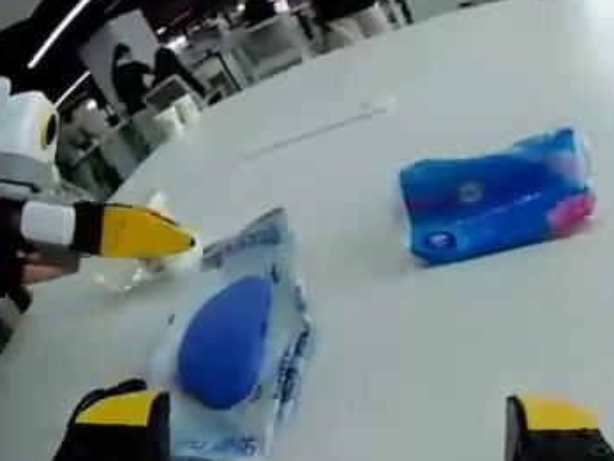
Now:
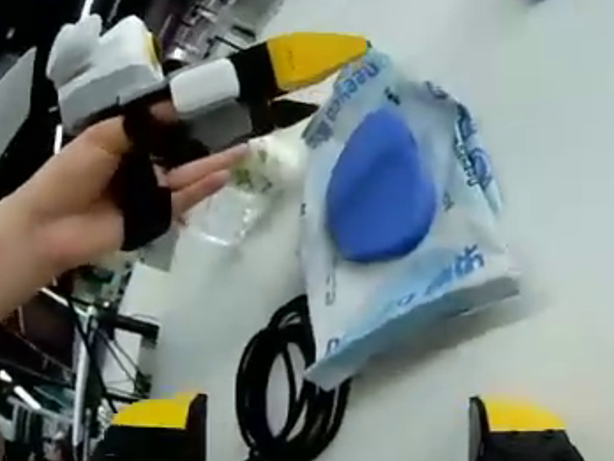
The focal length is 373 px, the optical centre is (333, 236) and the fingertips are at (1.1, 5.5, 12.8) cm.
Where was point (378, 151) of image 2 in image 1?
[239, 314]
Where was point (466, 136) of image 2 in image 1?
[296, 354]
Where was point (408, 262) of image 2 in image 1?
[215, 415]
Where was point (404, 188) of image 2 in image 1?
[238, 360]
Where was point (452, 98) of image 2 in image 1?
[305, 315]
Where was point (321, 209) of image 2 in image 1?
[185, 327]
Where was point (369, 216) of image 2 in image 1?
[206, 361]
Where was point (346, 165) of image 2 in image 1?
[216, 305]
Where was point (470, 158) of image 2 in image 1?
[287, 374]
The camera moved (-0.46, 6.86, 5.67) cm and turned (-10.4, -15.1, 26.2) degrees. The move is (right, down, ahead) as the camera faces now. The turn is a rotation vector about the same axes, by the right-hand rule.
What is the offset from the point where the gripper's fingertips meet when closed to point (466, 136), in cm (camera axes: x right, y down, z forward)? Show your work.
Match in image 1: (296, 354)
Lens distortion: too large to triangulate
Estimated depth: about 16.4 cm
Right of the camera: about 6.3 cm
Down from the camera: about -4.7 cm
From the fingertips = (right, down, depth) - fingertips = (6.3, -4.7, 16.4) - (1.1, 5.5, 12.8) = (5.2, -10.2, 3.6) cm
Would the fingertips close on that exact spot? no
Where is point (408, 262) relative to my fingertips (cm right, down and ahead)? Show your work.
Match in image 1: (215, 415)
Lens distortion: too large to triangulate
Estimated depth: about 16.9 cm
Right of the camera = (x - centre x) * depth / focal length = (408 - 333) * 16.9 / 373 = 3.4 cm
Down from the camera = (y - centre y) * depth / focal length = (262 - 236) * 16.9 / 373 = 1.2 cm
From the fingertips = (right, down, depth) - fingertips = (3.4, 1.2, 16.9) - (1.1, 5.5, 12.8) = (2.3, -4.3, 4.1) cm
Would the fingertips close on that exact spot? no
